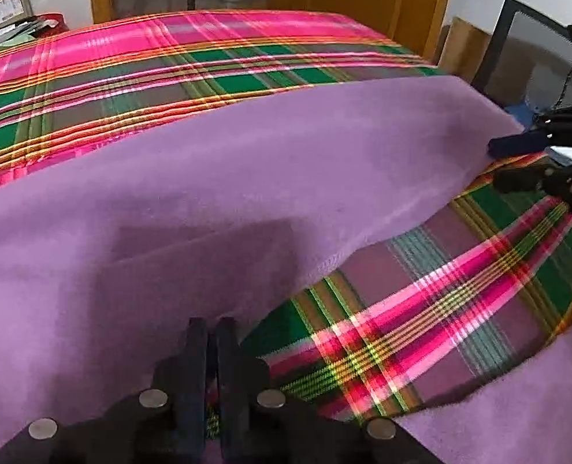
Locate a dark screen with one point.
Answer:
(528,55)

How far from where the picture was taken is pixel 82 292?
0.128m

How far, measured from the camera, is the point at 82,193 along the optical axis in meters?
0.147

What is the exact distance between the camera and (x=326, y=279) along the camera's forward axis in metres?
0.166

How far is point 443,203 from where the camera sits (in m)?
0.221

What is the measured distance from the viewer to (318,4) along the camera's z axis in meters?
1.147

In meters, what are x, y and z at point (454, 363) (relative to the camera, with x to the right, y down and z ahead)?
(0.083, 0.060, 0.147)

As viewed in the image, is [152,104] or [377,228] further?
[152,104]

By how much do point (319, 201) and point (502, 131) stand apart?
27.4 cm

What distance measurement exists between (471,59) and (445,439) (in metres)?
1.121

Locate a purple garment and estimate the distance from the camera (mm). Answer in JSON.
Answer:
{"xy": [41, 246], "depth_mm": 137}

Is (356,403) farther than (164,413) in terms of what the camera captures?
Yes

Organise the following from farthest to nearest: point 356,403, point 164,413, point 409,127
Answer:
point 409,127
point 356,403
point 164,413

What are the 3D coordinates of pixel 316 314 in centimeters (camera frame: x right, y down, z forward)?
(1.4, 3.6, 15.2)

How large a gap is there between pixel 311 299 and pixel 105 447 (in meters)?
0.113

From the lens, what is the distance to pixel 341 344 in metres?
0.145

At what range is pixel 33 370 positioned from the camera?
103mm

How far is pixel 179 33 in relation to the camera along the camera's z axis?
37.0 centimetres

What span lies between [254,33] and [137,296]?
1.261 ft
